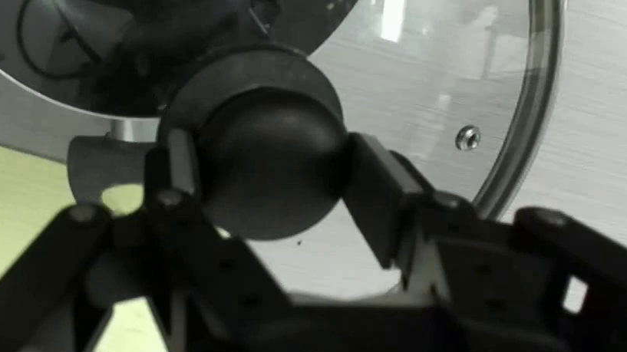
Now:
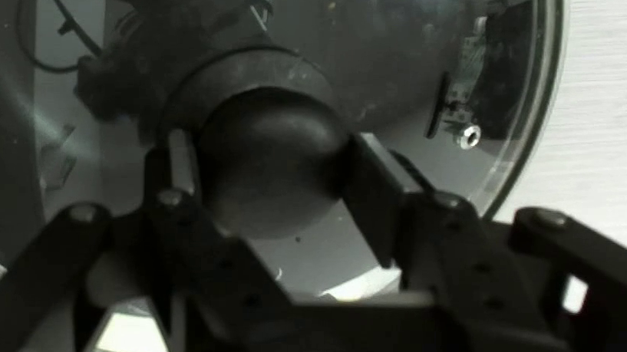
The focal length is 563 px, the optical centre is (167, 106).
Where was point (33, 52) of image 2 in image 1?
moved
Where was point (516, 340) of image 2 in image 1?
on the gripper
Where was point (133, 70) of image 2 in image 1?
moved
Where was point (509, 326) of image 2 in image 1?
on the gripper
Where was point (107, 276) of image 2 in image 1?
on the gripper
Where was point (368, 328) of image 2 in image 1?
on the gripper
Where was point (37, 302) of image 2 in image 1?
on the gripper
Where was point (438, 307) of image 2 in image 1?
on the gripper
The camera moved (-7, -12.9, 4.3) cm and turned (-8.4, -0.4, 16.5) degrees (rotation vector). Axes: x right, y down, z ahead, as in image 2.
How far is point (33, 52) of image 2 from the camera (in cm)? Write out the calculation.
Same point in image 1: it moved, so can't triangulate
Depth ≈ 20.1 cm
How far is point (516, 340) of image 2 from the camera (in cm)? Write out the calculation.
Same point in image 1: it moves with the camera, so can't triangulate
Depth ≈ 8.0 cm
